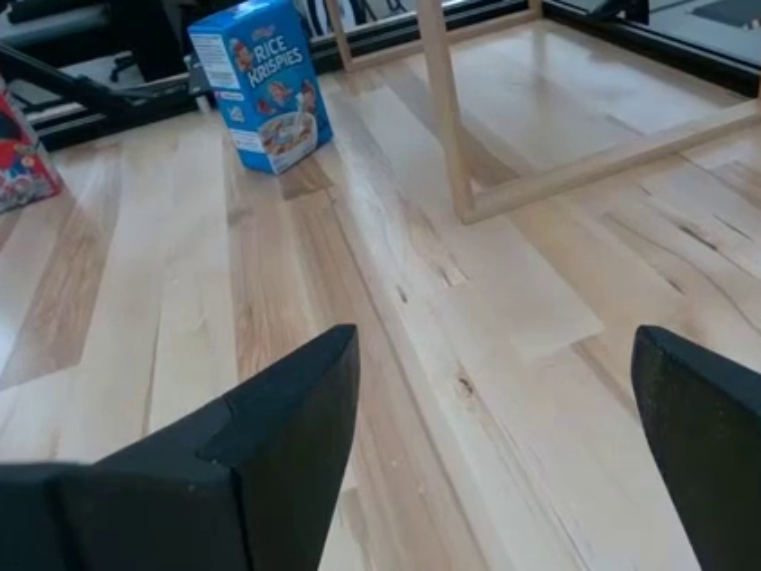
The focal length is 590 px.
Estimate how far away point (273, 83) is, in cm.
46.3
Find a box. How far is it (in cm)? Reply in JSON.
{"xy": [251, 49], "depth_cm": 43.9}
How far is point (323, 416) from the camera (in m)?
0.083
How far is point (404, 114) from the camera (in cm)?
55.1
